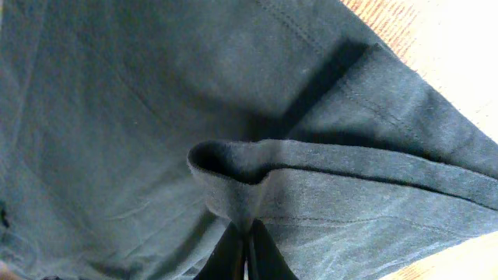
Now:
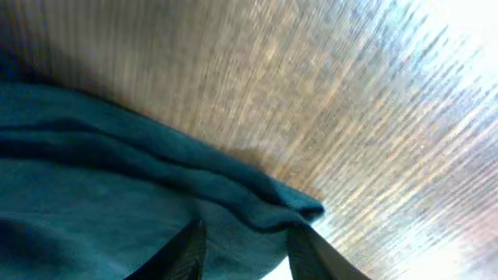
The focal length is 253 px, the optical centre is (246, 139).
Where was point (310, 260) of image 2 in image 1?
on the gripper
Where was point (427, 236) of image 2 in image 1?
out of view
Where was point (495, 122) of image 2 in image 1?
out of view
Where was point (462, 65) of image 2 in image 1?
out of view
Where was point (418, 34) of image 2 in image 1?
out of view
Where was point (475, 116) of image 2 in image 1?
out of view
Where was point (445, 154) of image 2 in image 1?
out of view
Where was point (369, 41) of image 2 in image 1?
out of view
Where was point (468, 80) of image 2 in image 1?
out of view
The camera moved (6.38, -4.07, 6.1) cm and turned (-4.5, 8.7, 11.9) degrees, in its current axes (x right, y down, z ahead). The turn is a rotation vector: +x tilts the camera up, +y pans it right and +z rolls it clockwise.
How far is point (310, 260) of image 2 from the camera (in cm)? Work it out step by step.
Same point in image 1: it moves with the camera, so can't triangulate
Depth by eye ~ 6.7 cm
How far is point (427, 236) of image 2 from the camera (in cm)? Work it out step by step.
Same point in image 1: out of view, so can't triangulate
Depth by eye ~ 9.2 cm
